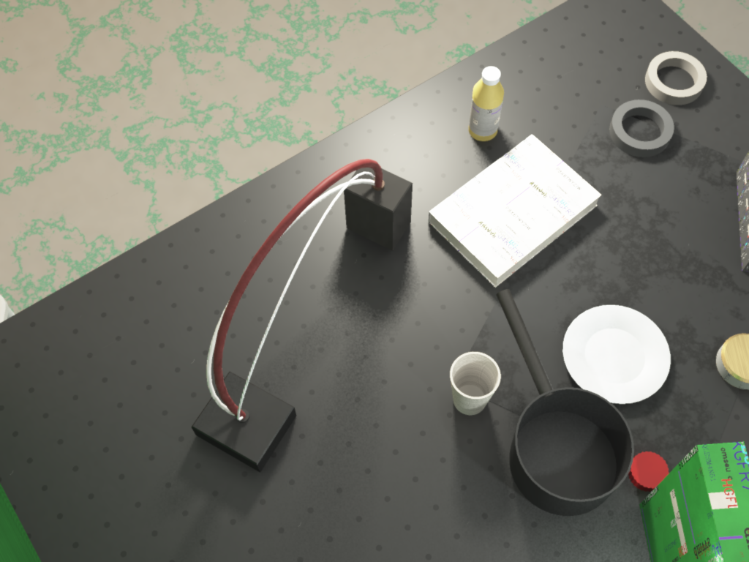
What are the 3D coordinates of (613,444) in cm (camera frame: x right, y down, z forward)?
(36.4, 24.9, 144.1)

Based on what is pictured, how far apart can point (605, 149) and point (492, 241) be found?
0.997ft

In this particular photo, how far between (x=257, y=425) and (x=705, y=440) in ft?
2.255

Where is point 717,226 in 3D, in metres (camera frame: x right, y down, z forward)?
(0.591, -0.094, 1.630)

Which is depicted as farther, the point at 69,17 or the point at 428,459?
the point at 69,17

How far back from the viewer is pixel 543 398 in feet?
4.604

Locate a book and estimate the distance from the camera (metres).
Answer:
(513, 209), 1.609 metres

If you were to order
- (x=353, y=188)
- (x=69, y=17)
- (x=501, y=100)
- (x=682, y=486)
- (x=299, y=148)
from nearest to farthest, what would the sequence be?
1. (x=682, y=486)
2. (x=353, y=188)
3. (x=501, y=100)
4. (x=299, y=148)
5. (x=69, y=17)

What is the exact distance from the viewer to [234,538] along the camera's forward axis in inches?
54.97

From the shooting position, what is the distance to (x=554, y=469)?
1434mm

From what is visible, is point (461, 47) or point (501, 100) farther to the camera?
point (461, 47)

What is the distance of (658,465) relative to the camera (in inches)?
55.87

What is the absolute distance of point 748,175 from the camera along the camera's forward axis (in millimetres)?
1609

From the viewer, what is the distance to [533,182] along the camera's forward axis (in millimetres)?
1634

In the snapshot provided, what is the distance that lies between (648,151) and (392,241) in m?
0.495

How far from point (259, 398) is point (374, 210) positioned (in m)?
0.352

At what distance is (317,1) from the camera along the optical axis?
10.174 feet

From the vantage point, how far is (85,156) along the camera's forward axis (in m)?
2.828
